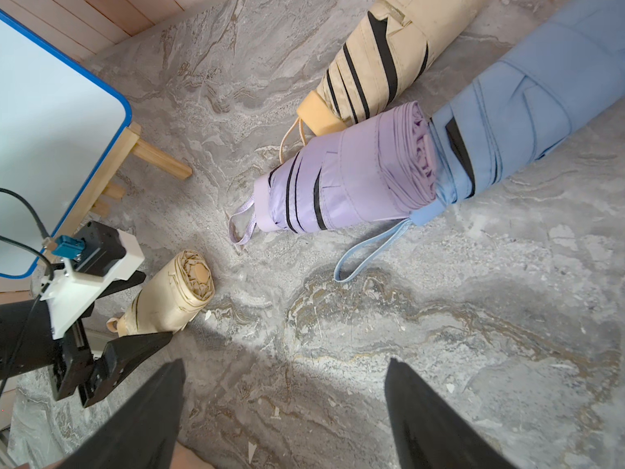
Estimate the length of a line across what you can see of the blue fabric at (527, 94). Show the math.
Physical span ≈ 5.9 cm
Edge pixels: (501, 58), (561, 141)
Span in the image = √((561 - 501)² + (141 - 58)²) = 102 px
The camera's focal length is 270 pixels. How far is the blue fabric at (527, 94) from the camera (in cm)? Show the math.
Distance from the camera = focal length · physical span / span in the image = 270 · 5.9 / 102 = 15.6 cm
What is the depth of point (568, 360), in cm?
17.2
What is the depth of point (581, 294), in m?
0.172
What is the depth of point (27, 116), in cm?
25.5
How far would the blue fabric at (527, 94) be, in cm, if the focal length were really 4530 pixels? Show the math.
Distance from the camera = focal length · physical span / span in the image = 4530 · 5.9 / 102 = 262.0 cm
